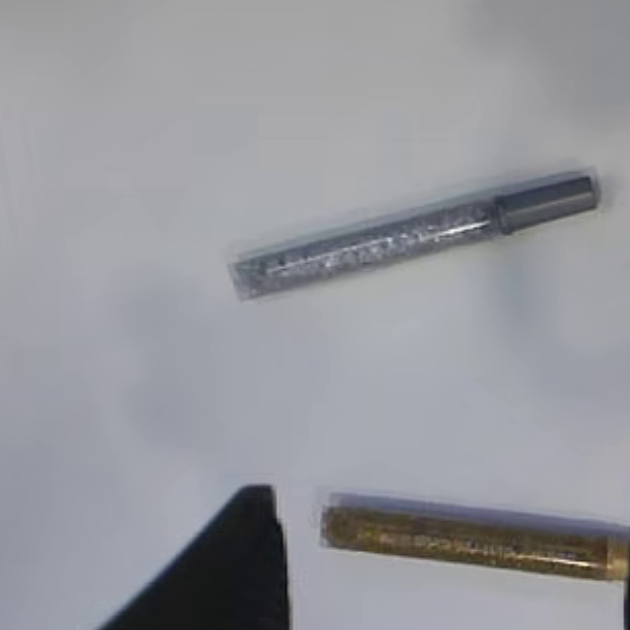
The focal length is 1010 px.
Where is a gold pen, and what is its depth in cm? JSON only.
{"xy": [474, 538], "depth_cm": 34.1}
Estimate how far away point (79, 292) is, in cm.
38.0
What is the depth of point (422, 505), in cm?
35.4
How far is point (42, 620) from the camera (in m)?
0.38
